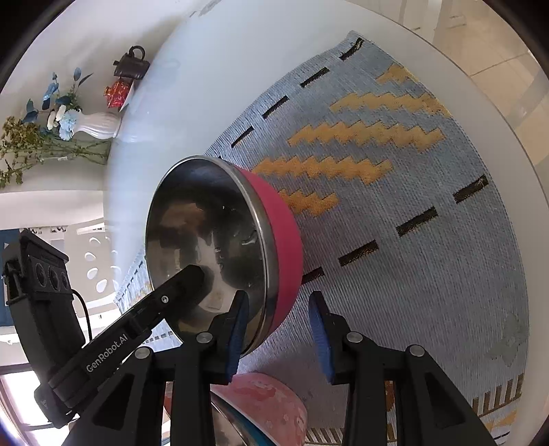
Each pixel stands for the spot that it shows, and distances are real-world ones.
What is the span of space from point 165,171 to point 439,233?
291mm

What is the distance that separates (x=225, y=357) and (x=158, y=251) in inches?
4.22

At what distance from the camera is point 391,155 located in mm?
100

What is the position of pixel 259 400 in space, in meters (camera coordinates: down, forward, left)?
(0.110, 0.113, 0.012)

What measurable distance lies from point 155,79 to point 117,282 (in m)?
0.513

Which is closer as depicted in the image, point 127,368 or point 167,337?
point 127,368

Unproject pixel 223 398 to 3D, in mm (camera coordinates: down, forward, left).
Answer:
(100, 102, 34)

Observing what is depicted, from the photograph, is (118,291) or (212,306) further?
(118,291)

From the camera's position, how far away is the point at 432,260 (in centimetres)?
9.2

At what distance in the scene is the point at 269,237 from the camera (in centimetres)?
8.6

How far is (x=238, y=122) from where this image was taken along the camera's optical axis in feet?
0.532

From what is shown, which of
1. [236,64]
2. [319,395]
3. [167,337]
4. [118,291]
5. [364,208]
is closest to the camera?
[364,208]

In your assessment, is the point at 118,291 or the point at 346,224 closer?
the point at 346,224

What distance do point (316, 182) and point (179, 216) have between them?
98mm

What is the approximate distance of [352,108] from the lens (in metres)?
0.109

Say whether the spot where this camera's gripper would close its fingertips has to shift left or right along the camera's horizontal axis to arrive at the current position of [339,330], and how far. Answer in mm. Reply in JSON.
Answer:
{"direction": "right", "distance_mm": 26}

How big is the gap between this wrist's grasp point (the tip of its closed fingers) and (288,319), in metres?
0.028

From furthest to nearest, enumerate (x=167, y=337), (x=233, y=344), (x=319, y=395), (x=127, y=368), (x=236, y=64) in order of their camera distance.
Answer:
(x=167, y=337) > (x=236, y=64) > (x=319, y=395) > (x=233, y=344) > (x=127, y=368)

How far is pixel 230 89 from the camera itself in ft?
0.554

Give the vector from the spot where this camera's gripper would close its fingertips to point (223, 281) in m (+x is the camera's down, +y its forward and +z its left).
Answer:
(-0.005, 0.026, 0.042)

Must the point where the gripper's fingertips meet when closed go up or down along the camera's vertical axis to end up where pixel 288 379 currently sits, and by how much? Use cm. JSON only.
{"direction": "down", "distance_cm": 8.0}

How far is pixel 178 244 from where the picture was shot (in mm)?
148

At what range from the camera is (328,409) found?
129 mm

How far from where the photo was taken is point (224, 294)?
154mm

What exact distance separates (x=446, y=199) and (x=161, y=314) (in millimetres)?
184

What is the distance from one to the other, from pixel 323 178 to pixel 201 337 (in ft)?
0.362

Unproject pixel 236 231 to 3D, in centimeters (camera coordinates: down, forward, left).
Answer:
(-0.6, 14.7, 2.9)
